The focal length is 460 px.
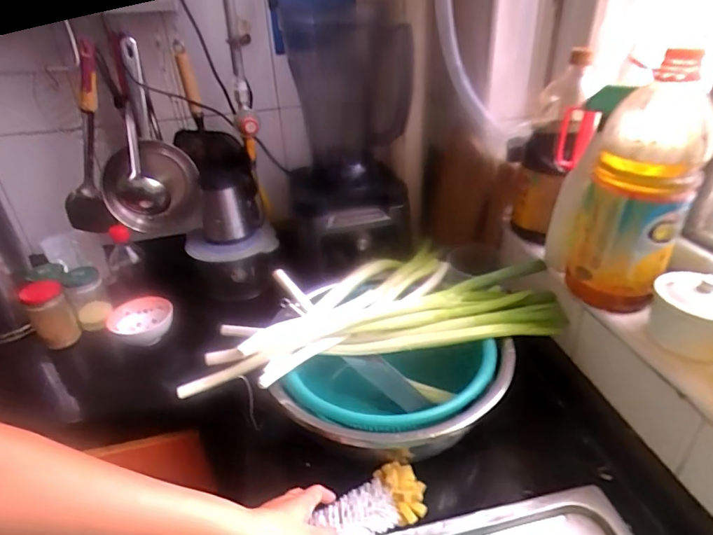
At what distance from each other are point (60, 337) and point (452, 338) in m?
0.70

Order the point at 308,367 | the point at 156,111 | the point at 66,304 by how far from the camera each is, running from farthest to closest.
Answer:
the point at 156,111 > the point at 66,304 > the point at 308,367

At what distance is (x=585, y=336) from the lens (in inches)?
25.35

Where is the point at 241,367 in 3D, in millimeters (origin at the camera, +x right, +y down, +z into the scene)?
(-148, 130, 593)

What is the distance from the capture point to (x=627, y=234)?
1.843 ft

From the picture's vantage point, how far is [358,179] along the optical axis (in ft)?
3.00

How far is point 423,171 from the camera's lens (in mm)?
969

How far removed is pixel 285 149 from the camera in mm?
1085

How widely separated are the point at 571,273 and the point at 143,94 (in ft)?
2.68

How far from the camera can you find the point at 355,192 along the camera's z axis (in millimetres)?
939

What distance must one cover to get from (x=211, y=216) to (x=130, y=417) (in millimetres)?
401

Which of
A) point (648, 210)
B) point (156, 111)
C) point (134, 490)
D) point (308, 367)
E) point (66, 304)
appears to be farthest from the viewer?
point (156, 111)

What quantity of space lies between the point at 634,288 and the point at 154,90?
91.0 centimetres

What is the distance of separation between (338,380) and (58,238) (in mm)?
737

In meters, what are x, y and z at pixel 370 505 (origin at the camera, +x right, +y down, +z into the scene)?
(0.017, 0.275, 0.531)

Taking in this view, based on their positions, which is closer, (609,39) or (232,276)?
(609,39)

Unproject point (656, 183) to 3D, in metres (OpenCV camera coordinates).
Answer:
(0.341, -0.096, 0.524)

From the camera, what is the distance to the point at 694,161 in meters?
0.50

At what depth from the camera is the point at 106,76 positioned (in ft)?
2.81

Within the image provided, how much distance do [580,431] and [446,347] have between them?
8.91 inches

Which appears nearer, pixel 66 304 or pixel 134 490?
pixel 134 490

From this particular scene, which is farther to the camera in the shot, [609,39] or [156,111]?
[156,111]

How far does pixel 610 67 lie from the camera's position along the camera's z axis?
786mm
